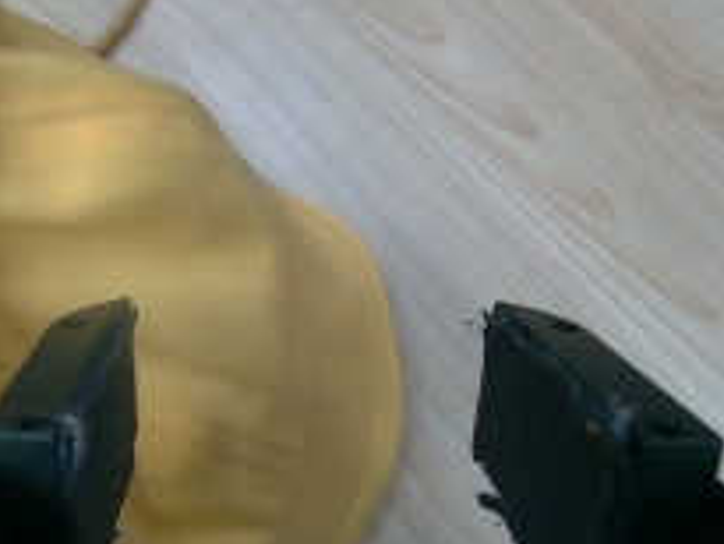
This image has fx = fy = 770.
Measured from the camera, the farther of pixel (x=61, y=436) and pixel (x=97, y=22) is pixel (x=97, y=22).
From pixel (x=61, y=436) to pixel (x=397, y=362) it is 0.19m.
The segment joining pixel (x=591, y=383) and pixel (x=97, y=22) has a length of 0.25m.
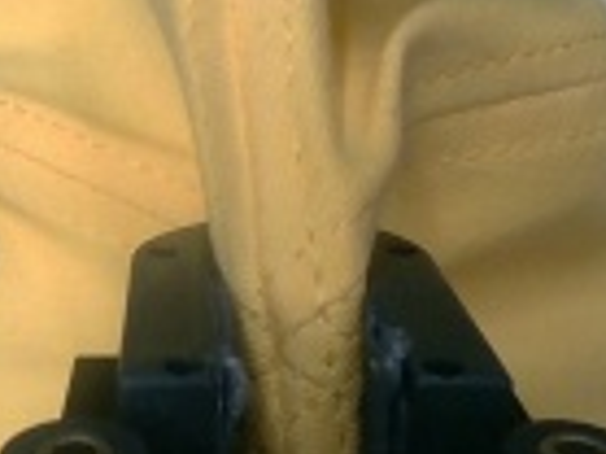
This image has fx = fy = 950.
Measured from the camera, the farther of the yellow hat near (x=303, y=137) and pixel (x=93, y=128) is pixel (x=93, y=128).
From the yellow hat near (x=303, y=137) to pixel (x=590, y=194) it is 0.07m.
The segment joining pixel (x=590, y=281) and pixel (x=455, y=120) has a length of 0.05m.
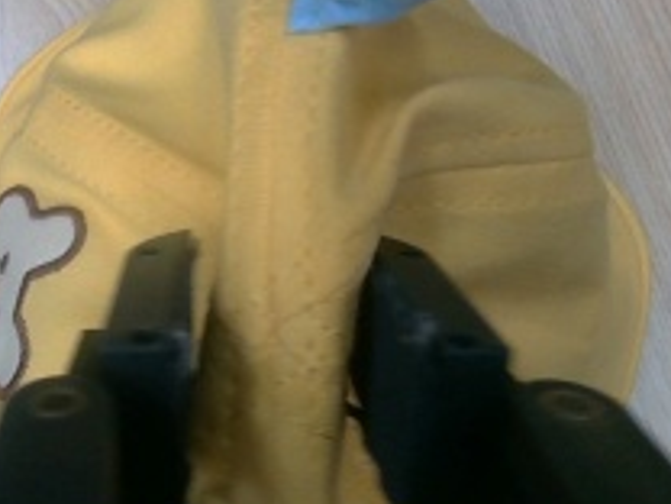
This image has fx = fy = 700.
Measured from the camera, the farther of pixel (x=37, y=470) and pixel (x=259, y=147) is pixel (x=259, y=147).
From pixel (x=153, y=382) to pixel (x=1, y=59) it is 0.18m.
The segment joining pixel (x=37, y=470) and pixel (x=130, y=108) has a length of 0.08m.
